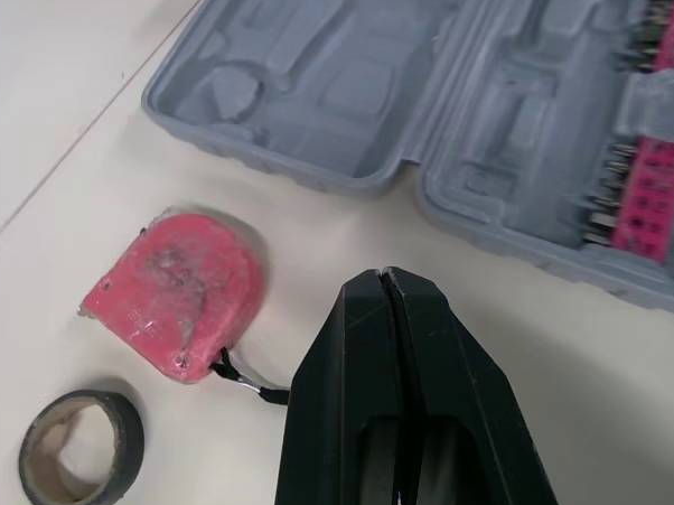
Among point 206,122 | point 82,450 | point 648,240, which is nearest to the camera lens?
point 648,240

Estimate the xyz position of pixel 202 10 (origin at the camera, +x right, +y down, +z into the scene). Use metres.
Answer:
(-0.070, -0.125, 0.225)

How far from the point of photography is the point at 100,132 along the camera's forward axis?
0.228 meters

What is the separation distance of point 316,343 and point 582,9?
18.7 cm

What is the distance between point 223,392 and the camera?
0.167 metres

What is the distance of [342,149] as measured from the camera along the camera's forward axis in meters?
0.190

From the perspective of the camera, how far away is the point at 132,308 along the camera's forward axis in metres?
0.165

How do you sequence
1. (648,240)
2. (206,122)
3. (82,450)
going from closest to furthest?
(648,240)
(82,450)
(206,122)

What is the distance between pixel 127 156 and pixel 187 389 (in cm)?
12.2

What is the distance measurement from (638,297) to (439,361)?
4.53 inches

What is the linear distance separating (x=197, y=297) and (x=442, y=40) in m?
0.153

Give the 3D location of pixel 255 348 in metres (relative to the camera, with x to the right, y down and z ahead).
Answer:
(-0.032, 0.037, 0.171)

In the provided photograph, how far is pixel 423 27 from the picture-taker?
0.206 meters

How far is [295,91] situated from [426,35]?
67 mm

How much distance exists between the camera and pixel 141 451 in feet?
0.536

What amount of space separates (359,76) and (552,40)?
0.082m

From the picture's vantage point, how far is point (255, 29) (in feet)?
0.726

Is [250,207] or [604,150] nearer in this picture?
[604,150]

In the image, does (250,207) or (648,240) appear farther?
(250,207)

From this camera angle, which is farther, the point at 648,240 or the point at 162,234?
the point at 162,234

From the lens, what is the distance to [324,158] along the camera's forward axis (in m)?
0.190

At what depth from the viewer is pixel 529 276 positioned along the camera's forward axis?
0.529ft

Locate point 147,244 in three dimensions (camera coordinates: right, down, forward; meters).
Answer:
(-0.075, -0.003, 0.174)
